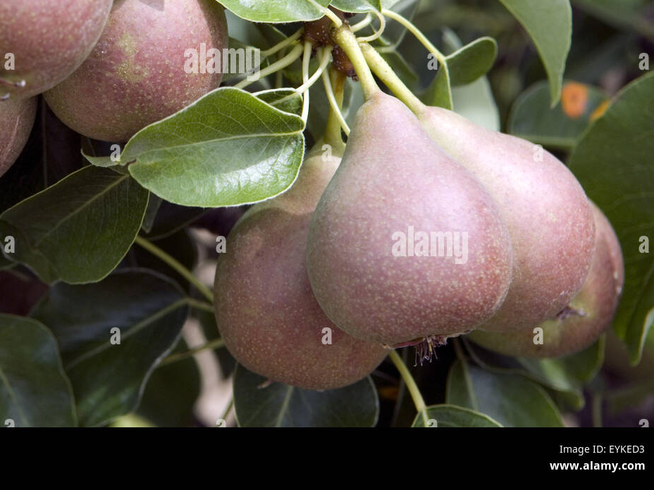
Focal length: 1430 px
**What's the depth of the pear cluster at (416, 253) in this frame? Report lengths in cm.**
It's 35.6 cm away.

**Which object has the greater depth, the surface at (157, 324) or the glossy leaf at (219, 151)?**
The more distant is the surface at (157, 324).

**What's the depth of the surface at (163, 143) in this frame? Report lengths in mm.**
365 mm, roughly.

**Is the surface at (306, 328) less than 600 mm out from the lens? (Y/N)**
Y

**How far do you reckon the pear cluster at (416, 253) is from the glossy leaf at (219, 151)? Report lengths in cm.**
roughly 5.8 cm

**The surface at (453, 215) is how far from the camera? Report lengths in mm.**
The camera is 359 mm from the surface at (453, 215).

